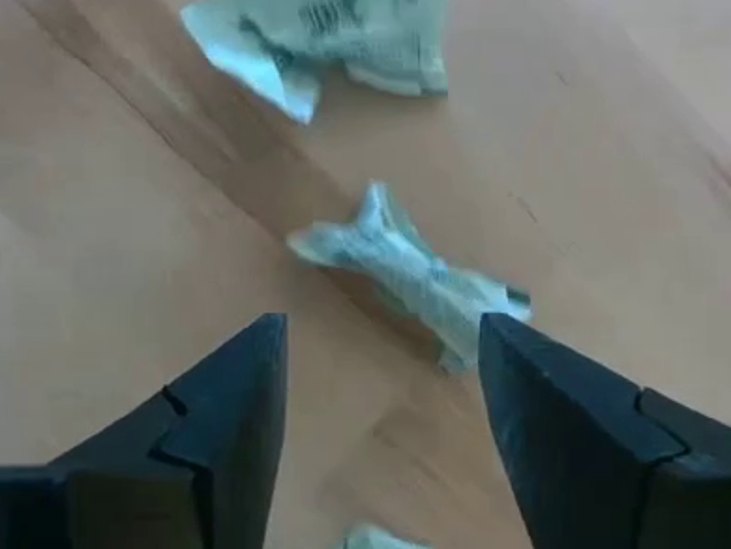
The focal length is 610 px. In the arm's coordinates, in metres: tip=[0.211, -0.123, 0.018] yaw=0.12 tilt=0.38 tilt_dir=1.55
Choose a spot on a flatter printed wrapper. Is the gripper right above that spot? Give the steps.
Flatter printed wrapper: at (274, 30)
Where the gripper would land: (377, 328)
Offset right in the image ≈ -0.022 m
Offset up in the image ≈ 0.064 m
Image right, in the arm's axes = (cos(yaw), sin(yaw)) = (cos(0.12), sin(0.12)) = (0.993, 0.120)
Image up, in the arm's axes = (-sin(yaw), cos(yaw)) = (-0.120, 0.993)
Move = offset right * image right + offset up * image up = -0.022 * (0.993, 0.120) + 0.064 * (-0.120, 0.993) = (-0.030, 0.061) m
Goal = tip + move = (0.211, -0.123) + (-0.030, 0.061) = (0.181, -0.062) m
Length of the move = sqrt((-0.030)^2 + 0.061^2) = 0.068 m
Lined up (within 0.02 m)? 0.068 >= 0.02, so no
